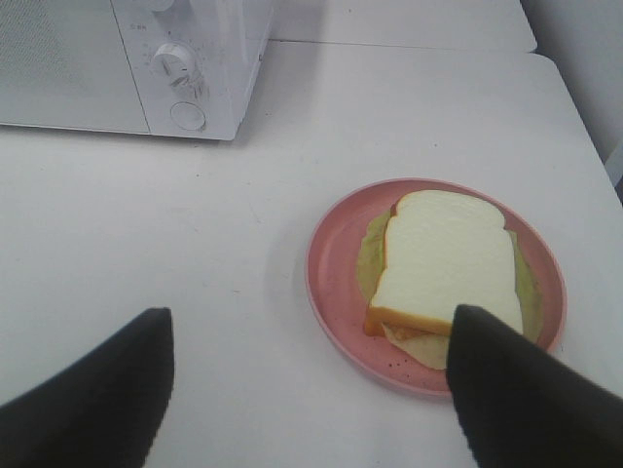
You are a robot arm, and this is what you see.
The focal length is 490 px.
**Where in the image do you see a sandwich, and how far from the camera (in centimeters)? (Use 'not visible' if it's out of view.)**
x=444, y=269, 37.2 cm

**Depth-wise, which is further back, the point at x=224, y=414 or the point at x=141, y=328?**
point at x=224, y=414

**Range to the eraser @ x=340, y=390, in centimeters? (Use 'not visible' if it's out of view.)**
not visible

